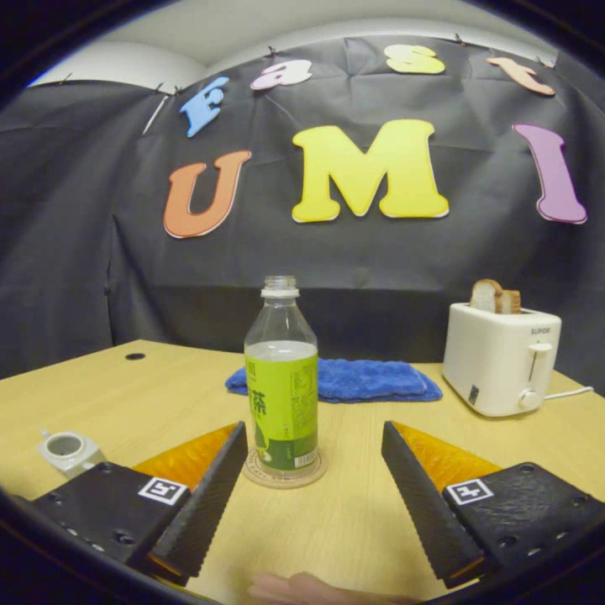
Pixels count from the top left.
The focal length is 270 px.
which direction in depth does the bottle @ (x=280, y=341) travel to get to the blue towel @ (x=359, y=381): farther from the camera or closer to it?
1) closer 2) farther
2
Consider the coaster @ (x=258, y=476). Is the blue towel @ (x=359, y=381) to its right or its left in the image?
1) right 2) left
1
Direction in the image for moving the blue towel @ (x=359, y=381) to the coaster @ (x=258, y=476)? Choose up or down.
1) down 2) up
1
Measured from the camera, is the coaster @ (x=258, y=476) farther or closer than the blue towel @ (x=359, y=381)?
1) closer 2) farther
1
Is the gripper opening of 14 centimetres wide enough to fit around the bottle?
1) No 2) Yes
2
